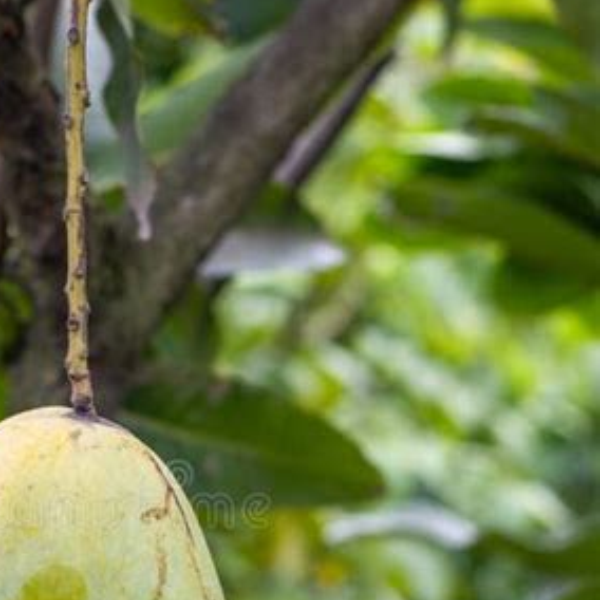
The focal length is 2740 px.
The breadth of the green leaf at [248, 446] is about 4.7 centimeters.
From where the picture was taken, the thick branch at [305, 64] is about 91.4 centimeters away.
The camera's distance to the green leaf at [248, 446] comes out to 97.0 centimeters.
